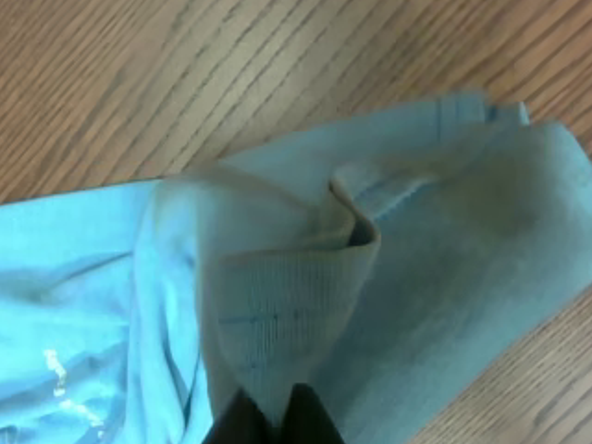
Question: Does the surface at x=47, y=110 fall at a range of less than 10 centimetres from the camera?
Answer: No.

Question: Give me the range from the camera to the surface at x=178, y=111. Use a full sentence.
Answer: The distance between the lens and the surface at x=178, y=111 is 30.6 centimetres.

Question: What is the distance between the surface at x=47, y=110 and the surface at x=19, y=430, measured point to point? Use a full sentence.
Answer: From the surface at x=47, y=110 to the surface at x=19, y=430 it is 18.6 centimetres.

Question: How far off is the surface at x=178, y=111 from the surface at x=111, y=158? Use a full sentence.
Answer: The actual distance between the surface at x=111, y=158 and the surface at x=178, y=111 is close to 4.4 centimetres.

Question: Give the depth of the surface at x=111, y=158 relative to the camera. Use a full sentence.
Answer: The surface at x=111, y=158 appears at a camera distance of 31.3 centimetres.

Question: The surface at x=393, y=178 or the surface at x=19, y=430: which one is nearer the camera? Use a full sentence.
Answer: Depth-wise, of the surface at x=393, y=178 and the surface at x=19, y=430, the nearer is the surface at x=393, y=178.

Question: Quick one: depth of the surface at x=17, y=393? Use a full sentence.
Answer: The depth of the surface at x=17, y=393 is 34.2 centimetres.

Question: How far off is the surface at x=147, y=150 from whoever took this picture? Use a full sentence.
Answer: The surface at x=147, y=150 sits 31.1 centimetres from the camera.

